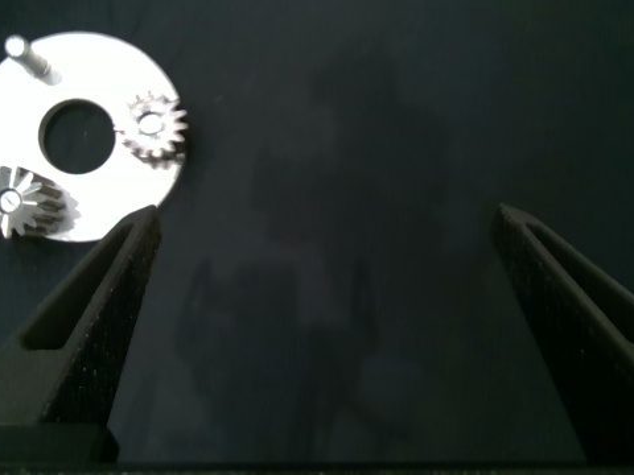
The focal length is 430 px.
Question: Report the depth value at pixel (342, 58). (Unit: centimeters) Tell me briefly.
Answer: About 30.2 cm from the camera.

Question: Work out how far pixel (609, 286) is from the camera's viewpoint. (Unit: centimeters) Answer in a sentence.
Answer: The depth is 9.5 cm.

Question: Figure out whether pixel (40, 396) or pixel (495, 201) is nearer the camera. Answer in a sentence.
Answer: Pixel (40, 396) is closer to the camera.

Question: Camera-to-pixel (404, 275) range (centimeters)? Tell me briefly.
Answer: Estimated at 29.9 cm.

